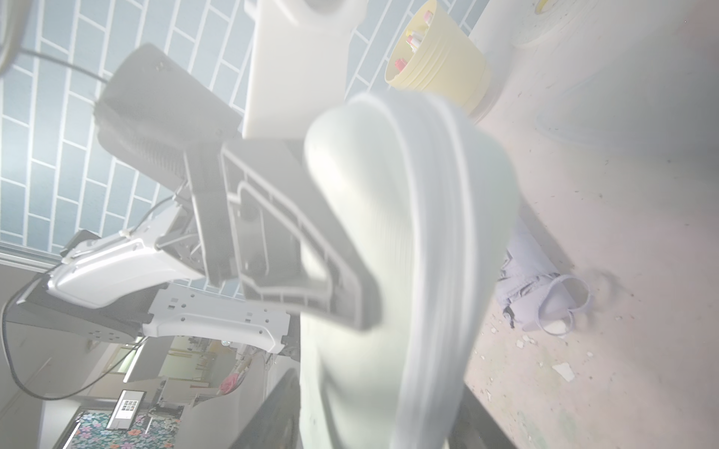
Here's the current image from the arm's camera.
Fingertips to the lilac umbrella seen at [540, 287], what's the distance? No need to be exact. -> about 9 in
